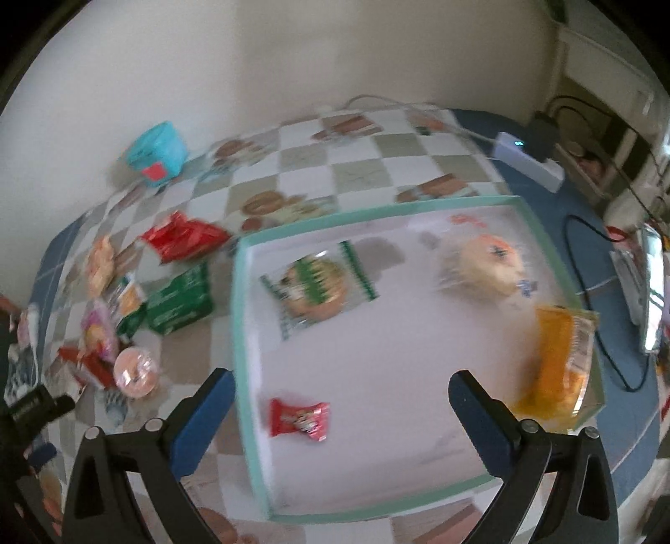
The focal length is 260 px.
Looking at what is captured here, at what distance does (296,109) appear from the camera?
35.1cm

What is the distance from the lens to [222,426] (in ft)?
0.586

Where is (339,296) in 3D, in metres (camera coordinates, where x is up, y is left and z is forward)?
(-0.001, 0.000, 0.194)

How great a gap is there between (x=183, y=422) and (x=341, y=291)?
14.7cm

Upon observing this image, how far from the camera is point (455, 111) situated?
35.6 centimetres

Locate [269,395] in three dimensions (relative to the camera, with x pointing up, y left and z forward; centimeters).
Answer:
(-7.8, 5.5, 18.5)

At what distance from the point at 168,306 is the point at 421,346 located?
22.6 centimetres

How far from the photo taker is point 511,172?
275mm

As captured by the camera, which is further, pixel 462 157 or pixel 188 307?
pixel 462 157

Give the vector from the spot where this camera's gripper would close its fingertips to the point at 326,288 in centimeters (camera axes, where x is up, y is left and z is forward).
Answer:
(4.2, 1.1, 6.7)

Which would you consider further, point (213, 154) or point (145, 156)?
point (213, 154)

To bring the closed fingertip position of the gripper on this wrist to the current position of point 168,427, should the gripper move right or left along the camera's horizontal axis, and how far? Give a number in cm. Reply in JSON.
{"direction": "left", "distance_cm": 5.7}

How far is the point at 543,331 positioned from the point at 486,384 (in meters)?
0.071

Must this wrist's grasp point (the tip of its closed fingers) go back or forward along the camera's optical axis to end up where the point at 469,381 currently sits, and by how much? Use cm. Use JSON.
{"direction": "back", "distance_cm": 4.3}

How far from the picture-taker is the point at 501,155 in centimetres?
28.1

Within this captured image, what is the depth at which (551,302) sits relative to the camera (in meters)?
0.187

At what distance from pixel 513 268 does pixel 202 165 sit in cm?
44.1

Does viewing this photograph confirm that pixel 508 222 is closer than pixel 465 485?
No

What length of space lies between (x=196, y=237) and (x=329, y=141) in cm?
23.3

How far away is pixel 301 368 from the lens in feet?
0.631

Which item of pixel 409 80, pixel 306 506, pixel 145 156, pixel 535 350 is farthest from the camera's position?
pixel 409 80

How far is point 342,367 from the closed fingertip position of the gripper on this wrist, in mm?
64

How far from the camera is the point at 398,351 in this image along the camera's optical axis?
191mm

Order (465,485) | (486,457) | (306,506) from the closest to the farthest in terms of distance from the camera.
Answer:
(486,457) → (465,485) → (306,506)

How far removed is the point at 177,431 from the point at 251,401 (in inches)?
4.69

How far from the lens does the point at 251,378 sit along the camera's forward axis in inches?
7.26

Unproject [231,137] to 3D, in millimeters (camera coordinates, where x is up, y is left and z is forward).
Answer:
(276, 188, 358)
